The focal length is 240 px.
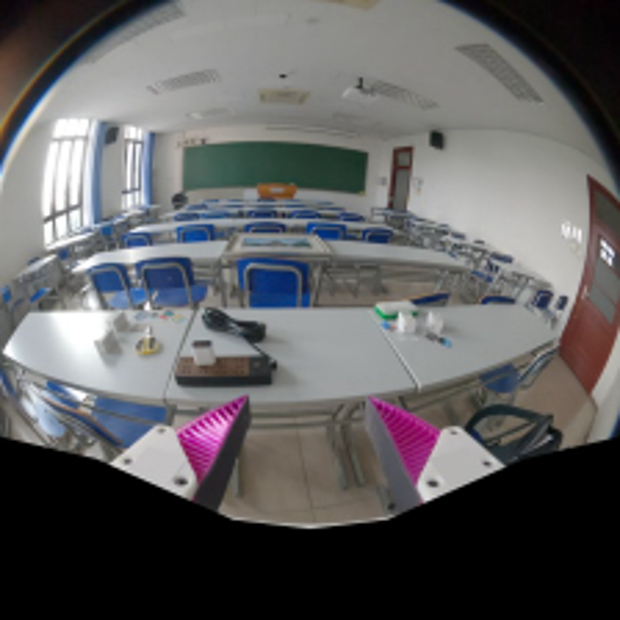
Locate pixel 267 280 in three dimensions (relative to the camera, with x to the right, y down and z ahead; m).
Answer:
(-0.223, -0.145, 1.230)

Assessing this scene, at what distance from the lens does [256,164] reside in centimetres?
577.8

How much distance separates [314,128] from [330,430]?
7.313 metres

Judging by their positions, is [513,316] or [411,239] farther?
[411,239]

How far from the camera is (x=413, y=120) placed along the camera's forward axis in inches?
139.07

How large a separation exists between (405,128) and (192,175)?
19.038 ft

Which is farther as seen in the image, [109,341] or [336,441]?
[336,441]

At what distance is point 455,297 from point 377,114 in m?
4.113

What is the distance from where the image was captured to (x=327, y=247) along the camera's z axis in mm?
1468

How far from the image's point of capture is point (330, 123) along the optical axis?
4.974m

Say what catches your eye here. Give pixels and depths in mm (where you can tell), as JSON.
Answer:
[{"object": "dark chair", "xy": [516, 424]}, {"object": "black cable", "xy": [233, 325]}, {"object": "green chalkboard", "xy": [272, 167], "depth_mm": 5922}, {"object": "dark flat block", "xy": [228, 363], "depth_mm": 520}]

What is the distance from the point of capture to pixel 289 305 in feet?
4.342

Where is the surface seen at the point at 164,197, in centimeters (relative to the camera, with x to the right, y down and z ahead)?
(-425.1, -324.3, 555.9)

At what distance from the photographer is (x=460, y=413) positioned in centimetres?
131.6

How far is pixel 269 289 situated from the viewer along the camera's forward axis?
4.134 feet

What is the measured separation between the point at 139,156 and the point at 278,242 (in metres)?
6.392

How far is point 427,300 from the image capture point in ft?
3.110

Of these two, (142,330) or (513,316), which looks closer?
(142,330)
